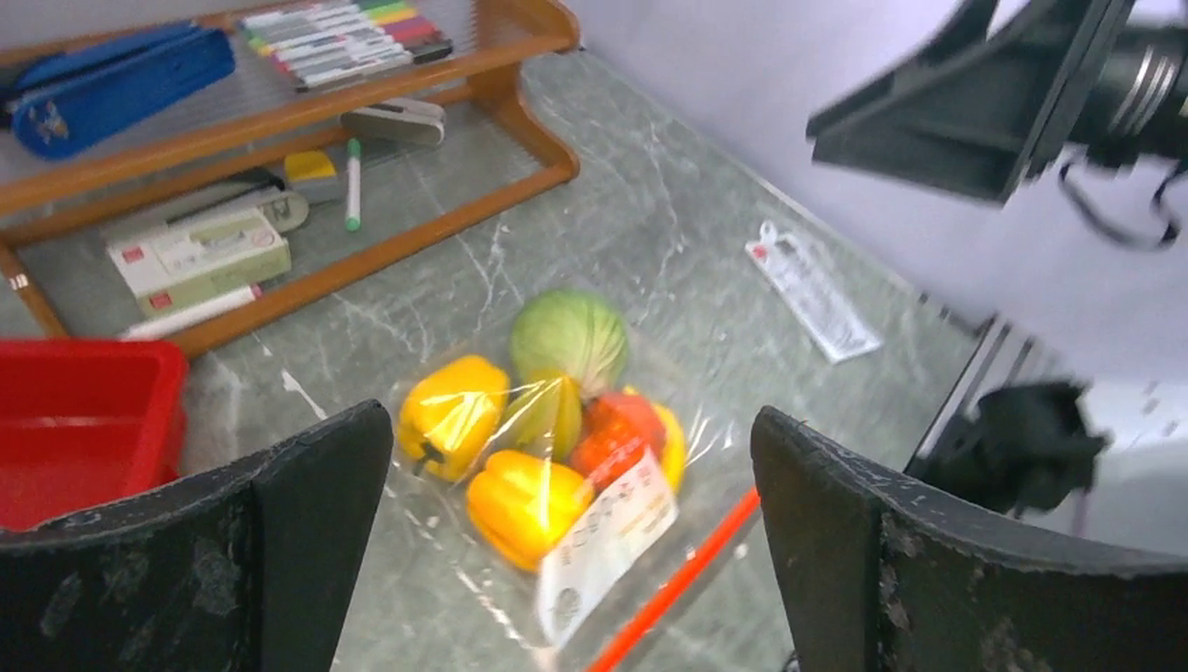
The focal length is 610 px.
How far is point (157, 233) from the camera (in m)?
0.47
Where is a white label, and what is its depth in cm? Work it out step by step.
Pixel: (629, 517)
Edge pixels: (538, 618), (663, 478)
Span in pixels = sqrt((663 - 538)^2 + (618 - 478)^2) = 188 px
Actual span: about 13.0 cm
Depth = focal length * actual span / span in pixels = 610 * 13.0 / 188 = 42.2 cm
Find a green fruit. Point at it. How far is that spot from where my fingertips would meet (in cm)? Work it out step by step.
Where the fingertips would meet: pixel (567, 410), depth: about 14.9 cm
Green fruit: pixel (566, 329), depth: about 46.9 cm
Ahead = object depth - fingertip depth = 46.9 - 14.9 = 32.0 cm
Right of the fingertips: about -1.4 cm
Down from the fingertips: about -2.5 cm
Straight-line distance = sqrt(ahead^2 + right^2 + down^2) = sqrt(32.0^2 + (-1.4)^2 + (-2.5)^2) = 32.1 cm
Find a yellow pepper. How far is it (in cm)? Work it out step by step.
Pixel: (530, 496)
Edge pixels: (489, 542), (554, 462)
Span in pixels = sqrt((554 - 489)^2 + (542 - 462)^2) = 103 px
Actual span: about 7.1 cm
Depth = focal length * actual span / span in pixels = 610 * 7.1 / 103 = 42.0 cm
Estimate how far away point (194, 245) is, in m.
0.47
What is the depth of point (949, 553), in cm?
6.5
